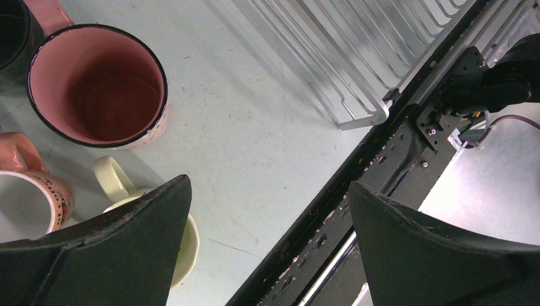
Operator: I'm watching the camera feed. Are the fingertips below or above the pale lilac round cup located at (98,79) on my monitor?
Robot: below
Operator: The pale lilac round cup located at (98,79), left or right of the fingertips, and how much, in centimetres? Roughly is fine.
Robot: 17 cm to the left
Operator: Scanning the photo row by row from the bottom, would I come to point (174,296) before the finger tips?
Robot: yes
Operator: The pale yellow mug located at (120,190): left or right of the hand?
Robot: left
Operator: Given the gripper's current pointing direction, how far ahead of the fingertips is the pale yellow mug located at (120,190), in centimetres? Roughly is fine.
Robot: 4 cm
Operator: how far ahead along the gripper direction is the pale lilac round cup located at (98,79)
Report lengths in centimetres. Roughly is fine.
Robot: 15 cm
